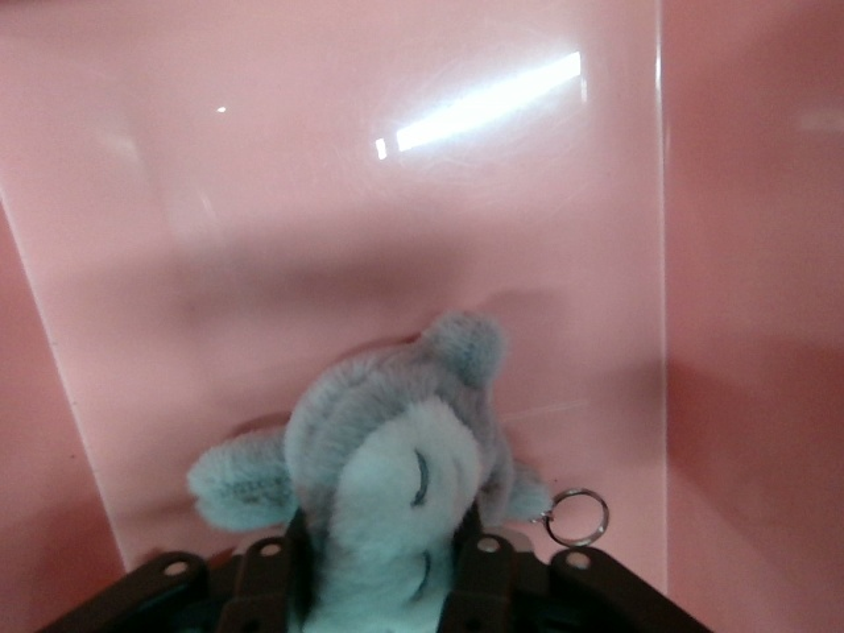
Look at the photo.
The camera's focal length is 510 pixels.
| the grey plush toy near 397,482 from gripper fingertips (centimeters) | 4 |
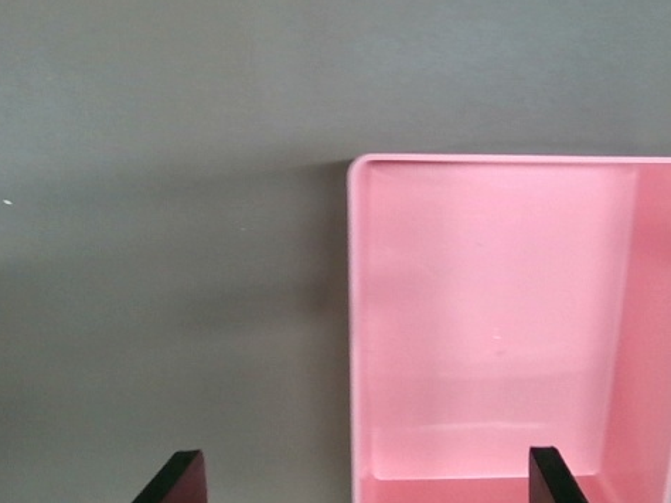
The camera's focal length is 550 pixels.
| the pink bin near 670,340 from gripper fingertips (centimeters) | 32 |
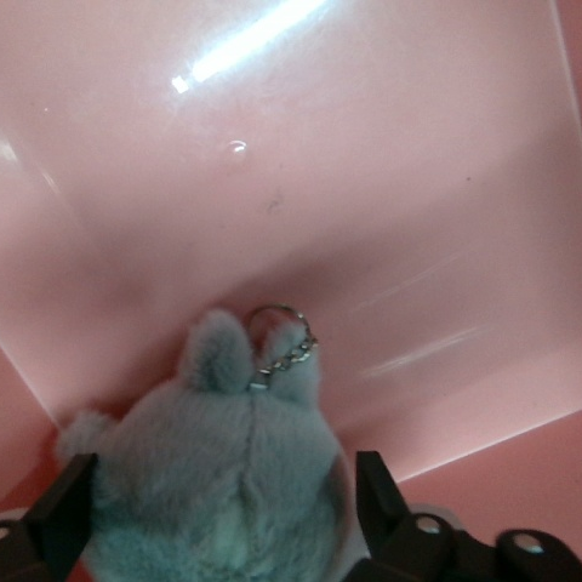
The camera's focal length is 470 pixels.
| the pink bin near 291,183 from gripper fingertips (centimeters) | 10 |
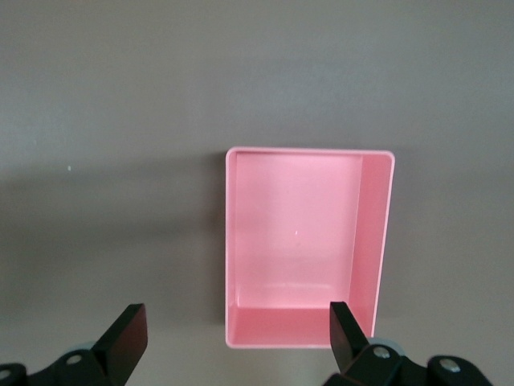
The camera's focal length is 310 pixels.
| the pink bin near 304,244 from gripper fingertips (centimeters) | 42 |
